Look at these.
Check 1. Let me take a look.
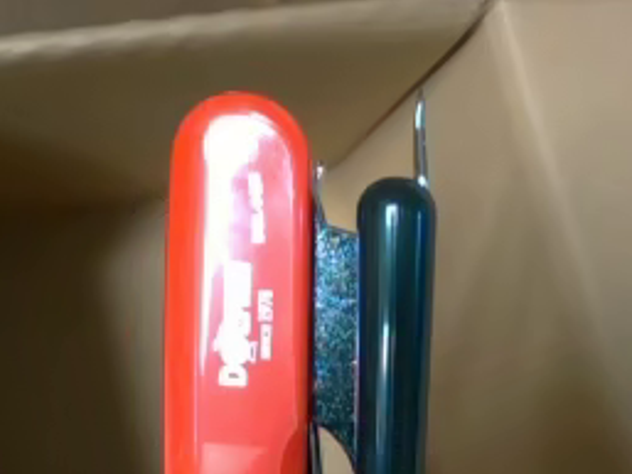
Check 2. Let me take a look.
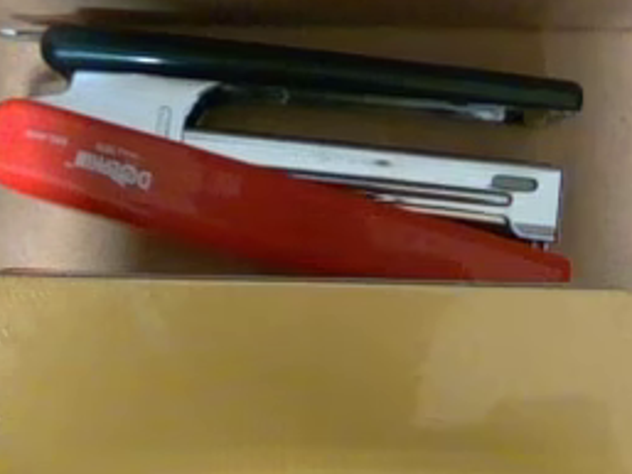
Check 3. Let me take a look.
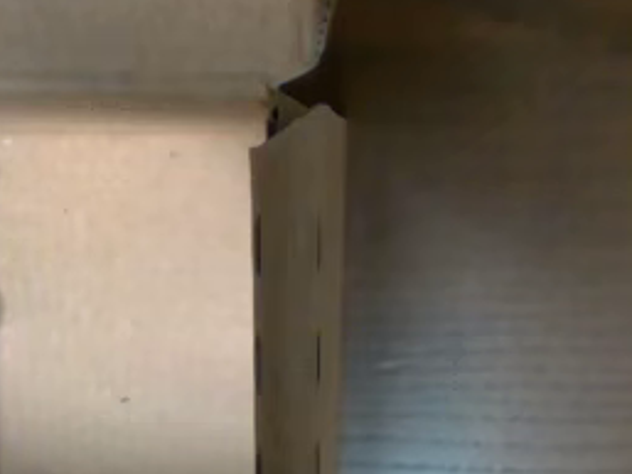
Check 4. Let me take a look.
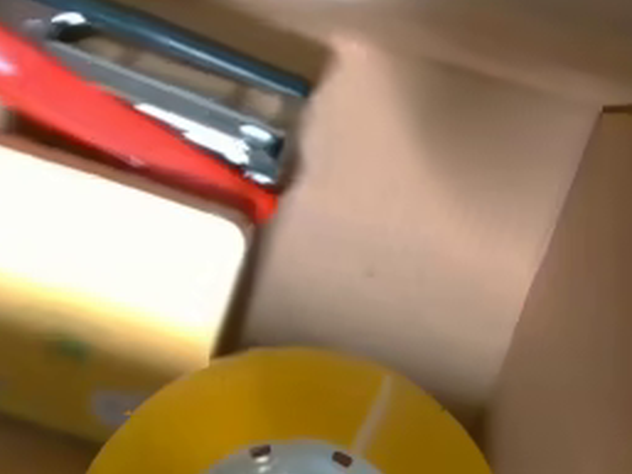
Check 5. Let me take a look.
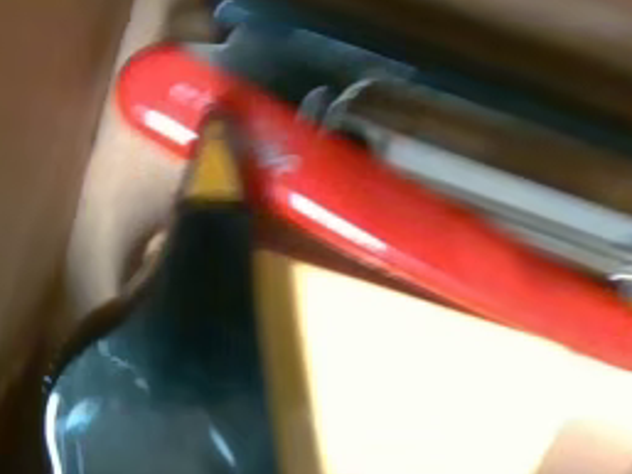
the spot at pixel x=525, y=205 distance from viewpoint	14 cm
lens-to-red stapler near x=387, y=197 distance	13 cm
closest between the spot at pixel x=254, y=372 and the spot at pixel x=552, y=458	the spot at pixel x=254, y=372
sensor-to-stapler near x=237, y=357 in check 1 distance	8 cm
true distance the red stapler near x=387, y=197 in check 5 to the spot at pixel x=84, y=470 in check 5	7 cm
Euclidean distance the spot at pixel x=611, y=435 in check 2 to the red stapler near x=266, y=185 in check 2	7 cm
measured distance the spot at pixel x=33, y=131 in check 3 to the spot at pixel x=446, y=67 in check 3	8 cm
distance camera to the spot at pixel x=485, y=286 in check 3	17 cm
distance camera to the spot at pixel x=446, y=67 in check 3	16 cm
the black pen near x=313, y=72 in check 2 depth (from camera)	14 cm
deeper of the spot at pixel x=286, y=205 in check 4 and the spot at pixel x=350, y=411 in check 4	the spot at pixel x=286, y=205 in check 4
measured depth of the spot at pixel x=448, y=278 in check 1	22 cm
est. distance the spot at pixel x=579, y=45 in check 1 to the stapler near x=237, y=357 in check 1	14 cm
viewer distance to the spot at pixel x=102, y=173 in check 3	15 cm
